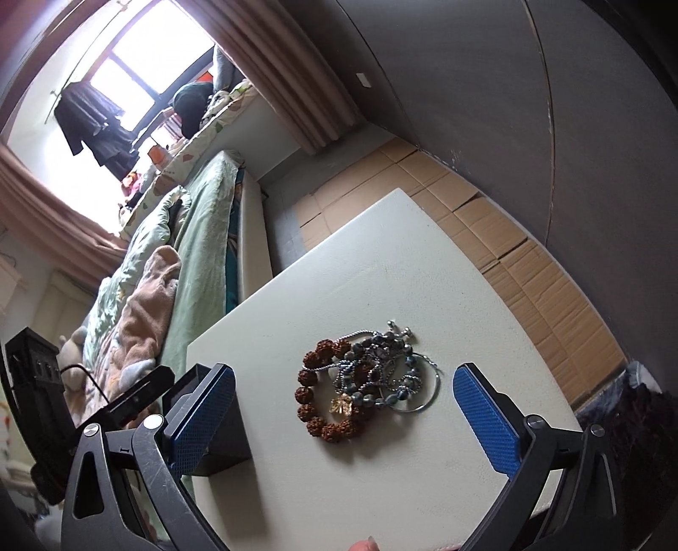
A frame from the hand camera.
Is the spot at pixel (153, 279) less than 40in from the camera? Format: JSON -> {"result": true}
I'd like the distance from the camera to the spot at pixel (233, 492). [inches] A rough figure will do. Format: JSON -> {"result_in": 9}
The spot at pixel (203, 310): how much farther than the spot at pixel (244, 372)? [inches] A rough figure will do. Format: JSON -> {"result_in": 8}
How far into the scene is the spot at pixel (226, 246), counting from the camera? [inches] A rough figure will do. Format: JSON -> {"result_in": 31}
